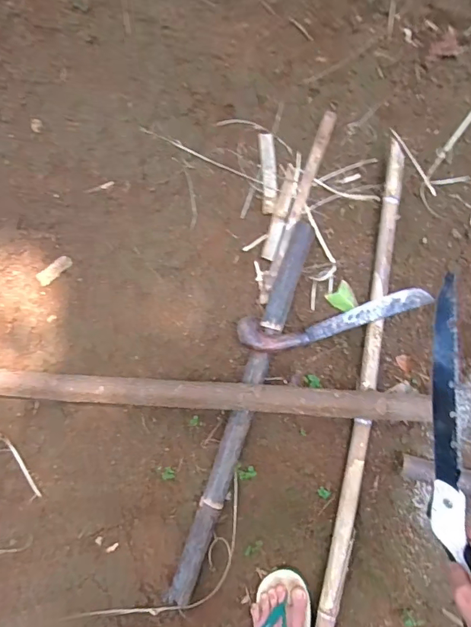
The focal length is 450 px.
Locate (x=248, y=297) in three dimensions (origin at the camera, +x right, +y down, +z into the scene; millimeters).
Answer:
(27, -33, 957)

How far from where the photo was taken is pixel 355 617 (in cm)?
90.1

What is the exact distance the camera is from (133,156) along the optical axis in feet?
3.20

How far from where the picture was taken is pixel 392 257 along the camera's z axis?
3.063 feet

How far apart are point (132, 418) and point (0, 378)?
0.28 m

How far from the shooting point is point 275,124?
3.241ft

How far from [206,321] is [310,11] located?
2.405ft

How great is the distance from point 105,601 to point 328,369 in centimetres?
67.4

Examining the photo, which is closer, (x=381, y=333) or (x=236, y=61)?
(x=381, y=333)

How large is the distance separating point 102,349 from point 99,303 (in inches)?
4.01

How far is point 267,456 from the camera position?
3.080 feet

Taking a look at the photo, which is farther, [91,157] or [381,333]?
[91,157]

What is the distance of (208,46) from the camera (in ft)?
3.28

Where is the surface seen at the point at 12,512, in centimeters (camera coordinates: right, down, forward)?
(-47.0, 42.1, 95.1)

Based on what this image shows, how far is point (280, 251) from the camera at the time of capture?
0.95 metres

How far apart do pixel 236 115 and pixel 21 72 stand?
49.5cm

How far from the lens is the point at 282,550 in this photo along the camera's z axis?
92.4 cm

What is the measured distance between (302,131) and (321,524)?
2.723 ft

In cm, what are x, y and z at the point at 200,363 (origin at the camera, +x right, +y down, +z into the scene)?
(-7.4, 10.6, 95.6)

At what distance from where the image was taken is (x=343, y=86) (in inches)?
39.01

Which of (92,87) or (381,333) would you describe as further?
(92,87)
